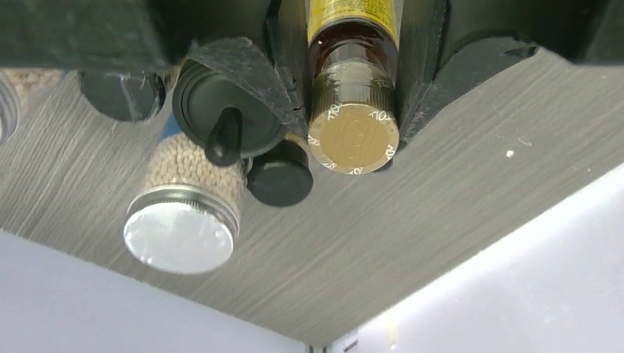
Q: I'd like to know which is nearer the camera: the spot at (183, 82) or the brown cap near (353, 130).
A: brown cap near (353, 130)
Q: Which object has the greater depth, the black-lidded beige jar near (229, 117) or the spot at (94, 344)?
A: spot at (94, 344)
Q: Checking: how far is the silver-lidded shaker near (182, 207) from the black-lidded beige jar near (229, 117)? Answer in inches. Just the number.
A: 2.0
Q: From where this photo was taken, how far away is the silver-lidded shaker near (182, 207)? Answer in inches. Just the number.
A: 8.3
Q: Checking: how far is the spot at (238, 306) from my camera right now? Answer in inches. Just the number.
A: 20.9
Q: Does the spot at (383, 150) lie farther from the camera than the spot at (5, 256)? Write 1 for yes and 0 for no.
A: 0
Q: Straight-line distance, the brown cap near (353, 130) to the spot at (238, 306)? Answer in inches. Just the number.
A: 18.1
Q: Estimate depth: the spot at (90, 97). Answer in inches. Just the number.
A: 8.5
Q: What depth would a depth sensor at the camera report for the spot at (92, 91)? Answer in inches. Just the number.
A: 8.4
